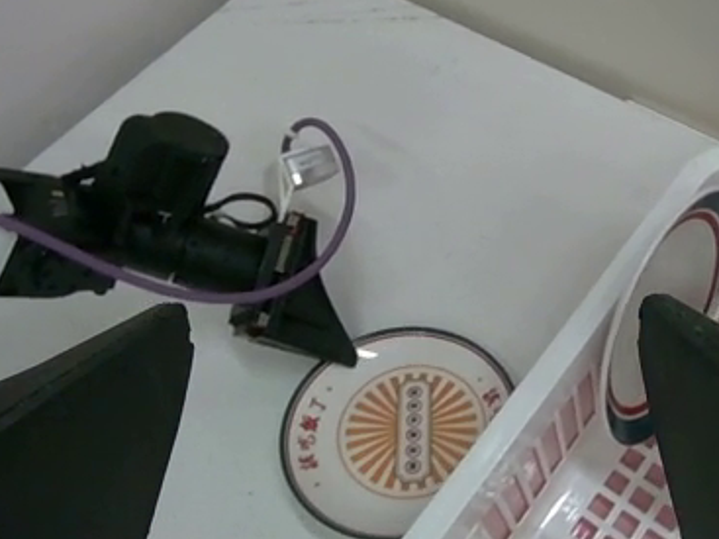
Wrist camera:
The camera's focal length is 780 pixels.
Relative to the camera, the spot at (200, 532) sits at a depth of 60.7 centimeters.
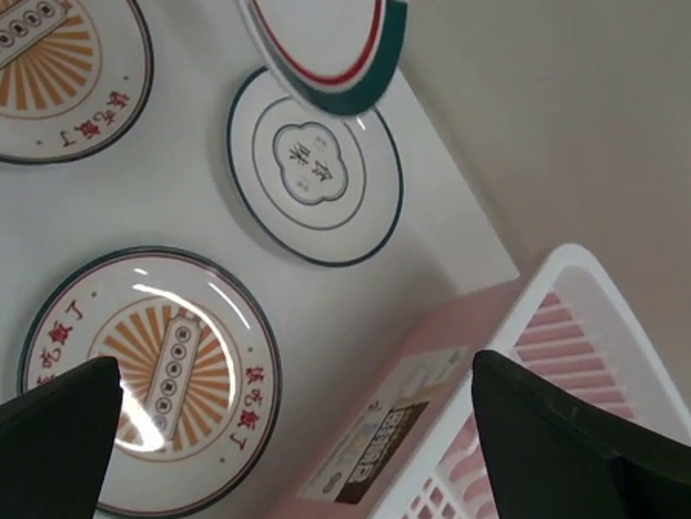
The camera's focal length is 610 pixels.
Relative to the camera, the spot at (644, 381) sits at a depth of 52.6 centimeters.
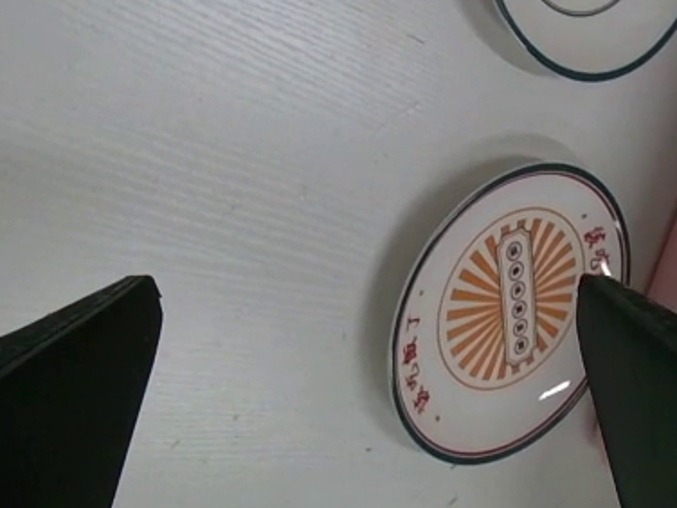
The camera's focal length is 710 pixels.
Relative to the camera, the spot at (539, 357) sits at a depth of 42.8 centimeters.
